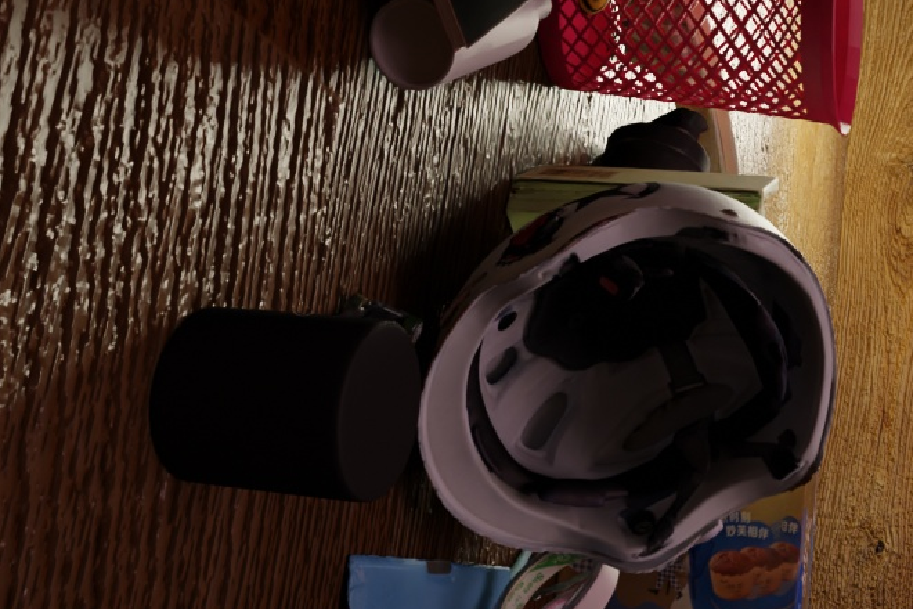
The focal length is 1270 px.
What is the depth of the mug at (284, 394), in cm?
57.1
